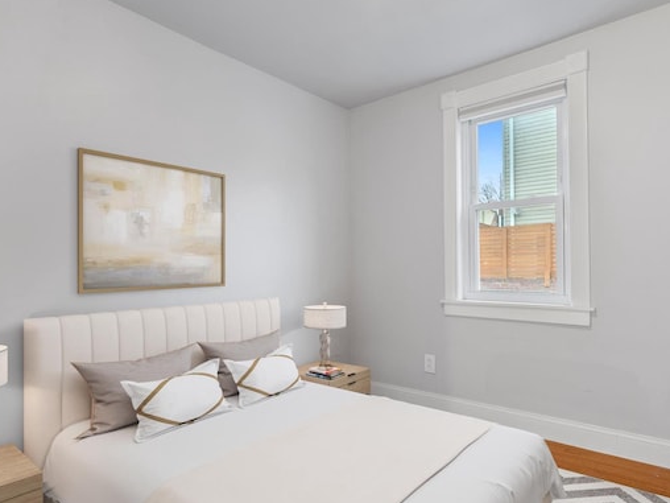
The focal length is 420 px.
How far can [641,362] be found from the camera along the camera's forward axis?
2.61 meters

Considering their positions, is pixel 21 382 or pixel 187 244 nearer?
pixel 21 382

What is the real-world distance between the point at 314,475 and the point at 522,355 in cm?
212

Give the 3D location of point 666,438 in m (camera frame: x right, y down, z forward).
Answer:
(2.03, 1.15, 2.52)

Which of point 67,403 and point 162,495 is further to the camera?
point 67,403

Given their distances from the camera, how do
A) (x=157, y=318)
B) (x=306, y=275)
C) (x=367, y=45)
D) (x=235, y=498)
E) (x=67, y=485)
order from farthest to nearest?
1. (x=306, y=275)
2. (x=367, y=45)
3. (x=157, y=318)
4. (x=67, y=485)
5. (x=235, y=498)

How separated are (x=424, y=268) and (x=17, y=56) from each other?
117 inches

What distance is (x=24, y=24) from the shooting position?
217cm

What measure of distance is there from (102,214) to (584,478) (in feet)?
10.4

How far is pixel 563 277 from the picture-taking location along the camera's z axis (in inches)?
118

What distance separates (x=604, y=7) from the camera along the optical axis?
2573 mm

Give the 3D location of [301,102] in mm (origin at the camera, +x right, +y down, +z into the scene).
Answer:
(-290, -1288, 3708)

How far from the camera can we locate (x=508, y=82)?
10.4ft

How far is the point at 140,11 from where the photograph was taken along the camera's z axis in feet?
8.51

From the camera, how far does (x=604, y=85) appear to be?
2.78 meters

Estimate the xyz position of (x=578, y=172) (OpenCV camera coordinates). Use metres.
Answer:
(1.65, -0.53, 2.86)

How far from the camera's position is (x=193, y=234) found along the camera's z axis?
9.34 feet

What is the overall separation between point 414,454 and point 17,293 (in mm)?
2027

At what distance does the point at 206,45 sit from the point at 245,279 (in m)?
1.66

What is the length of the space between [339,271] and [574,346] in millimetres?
2045

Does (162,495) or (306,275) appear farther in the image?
(306,275)

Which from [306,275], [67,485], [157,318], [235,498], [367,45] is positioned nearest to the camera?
[235,498]

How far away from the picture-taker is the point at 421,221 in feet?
12.0
